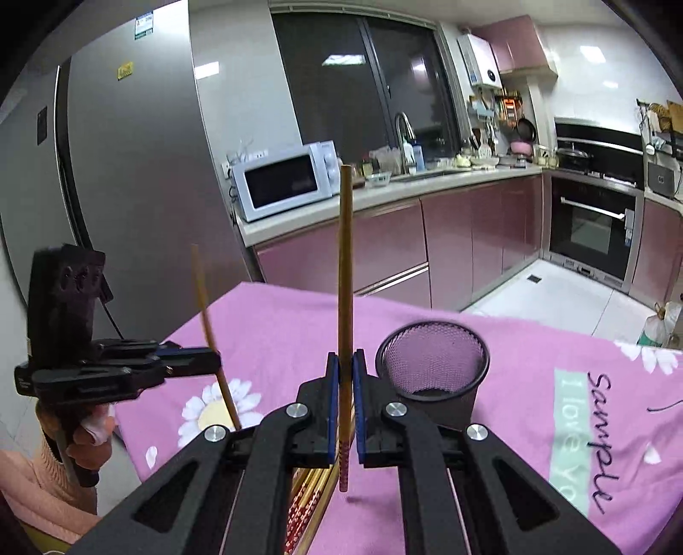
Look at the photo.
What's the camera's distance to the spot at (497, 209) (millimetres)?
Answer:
Around 1304 millimetres.
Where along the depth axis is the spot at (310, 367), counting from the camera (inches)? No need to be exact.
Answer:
Approximately 13 inches.
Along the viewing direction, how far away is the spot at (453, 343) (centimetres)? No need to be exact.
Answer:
Depth: 21 centimetres.
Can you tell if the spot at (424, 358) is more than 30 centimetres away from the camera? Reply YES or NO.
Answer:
NO
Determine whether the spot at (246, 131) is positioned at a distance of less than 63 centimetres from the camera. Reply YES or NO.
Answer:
NO
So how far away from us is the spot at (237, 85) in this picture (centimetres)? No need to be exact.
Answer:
About 95 centimetres from the camera.
